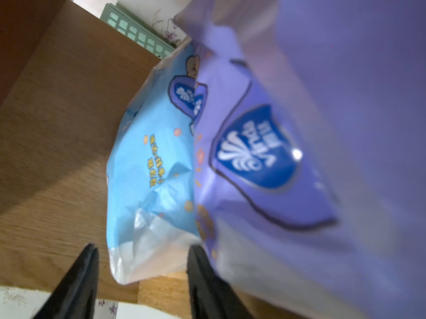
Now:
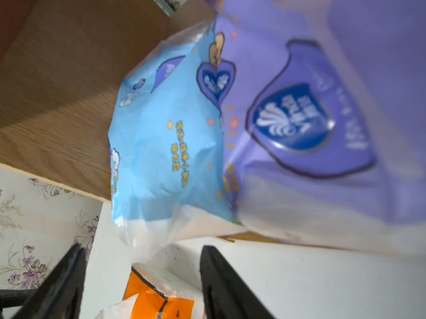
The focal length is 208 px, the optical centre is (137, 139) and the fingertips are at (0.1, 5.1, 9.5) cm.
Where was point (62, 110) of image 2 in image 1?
[40, 196]
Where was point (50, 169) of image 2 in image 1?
[22, 274]
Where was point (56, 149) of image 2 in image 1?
[30, 246]
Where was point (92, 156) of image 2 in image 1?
[77, 244]
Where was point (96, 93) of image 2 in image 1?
[82, 165]
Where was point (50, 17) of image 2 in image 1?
[27, 95]
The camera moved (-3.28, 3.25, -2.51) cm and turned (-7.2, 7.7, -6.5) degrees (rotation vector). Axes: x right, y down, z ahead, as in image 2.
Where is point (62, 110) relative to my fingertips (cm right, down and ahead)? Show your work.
In image 1: (40, 196)
Lens distortion: small
With the camera's turn undone = (40, 196) rotated by (7.2, -7.7, 6.5) degrees = (2, 159)
Parallax in x = 2 − 62 = -60 px
Pixels from centre = 2 − 137 = -135 px
Depth = (focal length × move right − pixels from centre × move ahead) ÷ parallax = (208 × (-3.28) − (-135) × (-2.51)) ÷ (-60) = (-682.24 − 338.85) ÷ (-60) = -1021.09 ÷ (-60) = 17.0 cm
Right of the camera ≈ -6.1 cm
Down from the camera ≈ -2.2 cm
Offset = (right, down, depth) − fingertips = (-6.1, -2.2, 17.0) − (0.1, 5.1, 9.5) = (-6.2, -7.3, 7.5) cm
If I closed now, would that point be between the fingertips? no
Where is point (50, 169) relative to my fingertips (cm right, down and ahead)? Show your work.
In image 1: (22, 274)
Lens distortion: small
With the camera's turn undone = (22, 274) rotated by (7.2, -7.7, 6.5) degrees = (-22, 234)
Parallax in x = -22 − 50 = -72 px
Pixels from centre = -22 − 137 = -159 px
Depth = (focal length × move right − pixels from centre × move ahead) ÷ parallax = (208 × (-3.28) − (-159) × (-2.51)) ÷ (-72) = (-682.24 − 399.09) ÷ (-72) = -1081.33 ÷ (-72) = 15.0 cm
Right of the camera = (x − centre x) × depth ÷ focal length = (50 − 137) × 15.0 ÷ 208 = -6.3 cm
Down from the camera = (y − centre y) × depth ÷ focal length = (169 − 139) × 15.0 ÷ 208 = 2.2 cm
Offset = (right, down, depth) − fingertips = (-6.3, 2.2, 15.0) − (0.1, 5.1, 9.5) = (-6.4, -2.9, 5.5) cm
If I closed now, would that point be between the fingertips? no
